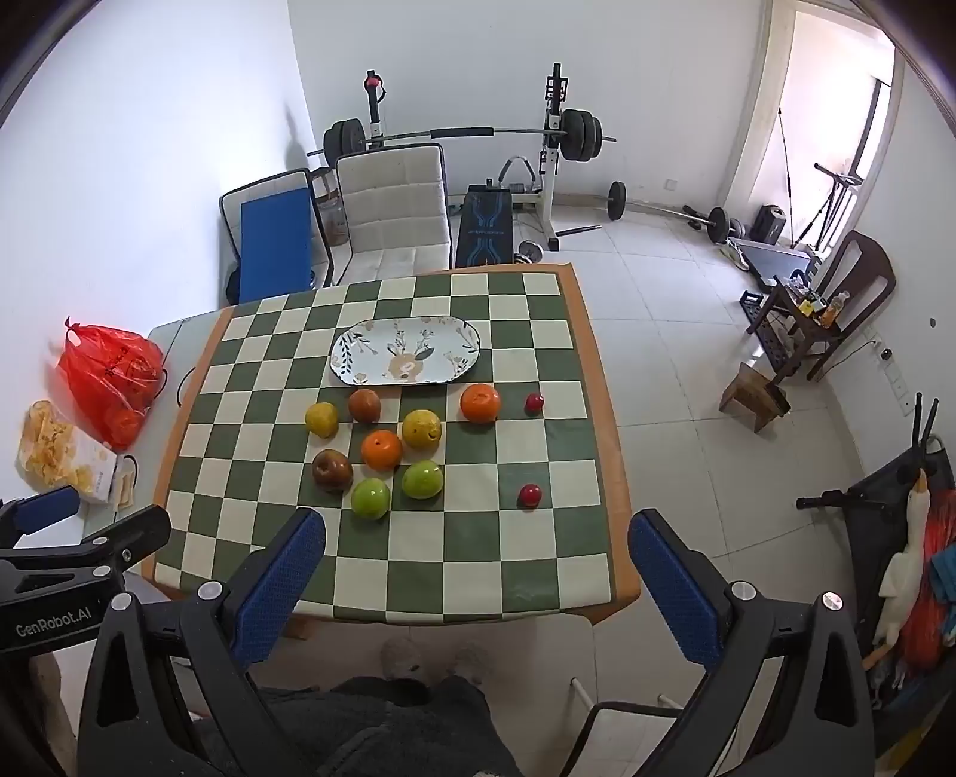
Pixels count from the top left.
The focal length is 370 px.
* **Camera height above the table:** 52 cm
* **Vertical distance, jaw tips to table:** 39 cm
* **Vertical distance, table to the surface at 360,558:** 0 cm
